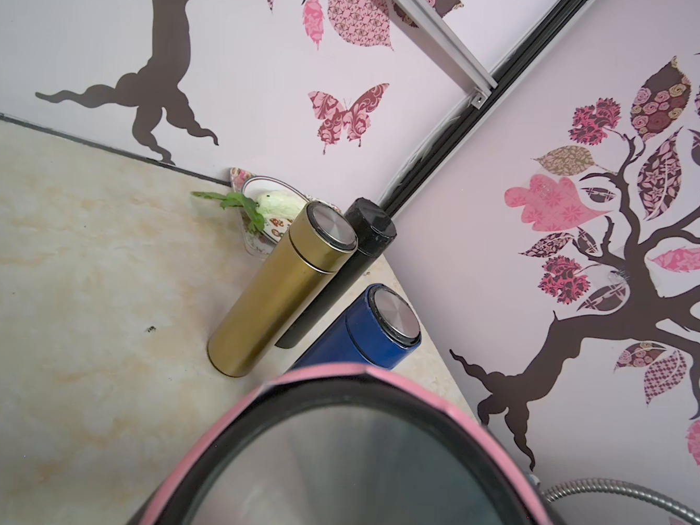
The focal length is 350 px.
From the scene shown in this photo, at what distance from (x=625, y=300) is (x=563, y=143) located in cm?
30.6

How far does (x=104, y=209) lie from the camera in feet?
1.45

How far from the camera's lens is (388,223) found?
416 millimetres

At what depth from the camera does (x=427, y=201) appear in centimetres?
92.7

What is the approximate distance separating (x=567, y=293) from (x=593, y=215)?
0.15 meters

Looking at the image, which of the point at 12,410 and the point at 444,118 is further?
the point at 444,118

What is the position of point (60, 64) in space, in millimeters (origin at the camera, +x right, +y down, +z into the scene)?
(-389, -248, 448)

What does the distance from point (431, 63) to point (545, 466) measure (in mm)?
782

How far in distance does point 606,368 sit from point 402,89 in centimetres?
63.5

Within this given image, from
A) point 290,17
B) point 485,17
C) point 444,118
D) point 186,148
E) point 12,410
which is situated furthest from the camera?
point 444,118

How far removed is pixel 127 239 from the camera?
438mm

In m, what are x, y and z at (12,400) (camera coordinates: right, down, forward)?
(-0.274, 0.105, 0.276)

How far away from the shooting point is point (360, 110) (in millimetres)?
739

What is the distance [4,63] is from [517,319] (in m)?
0.92

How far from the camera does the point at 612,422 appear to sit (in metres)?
0.62

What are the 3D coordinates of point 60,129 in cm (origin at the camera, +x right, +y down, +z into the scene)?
(-42.8, -18.4, 49.6)

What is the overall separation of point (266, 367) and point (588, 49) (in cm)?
82.5

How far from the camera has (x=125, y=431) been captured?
31.3cm

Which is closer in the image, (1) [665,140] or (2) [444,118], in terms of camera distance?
(1) [665,140]

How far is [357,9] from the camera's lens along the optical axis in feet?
1.91

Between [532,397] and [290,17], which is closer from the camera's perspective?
[290,17]

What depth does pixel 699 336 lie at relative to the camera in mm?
564

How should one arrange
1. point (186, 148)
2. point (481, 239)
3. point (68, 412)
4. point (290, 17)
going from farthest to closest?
point (481, 239), point (186, 148), point (290, 17), point (68, 412)
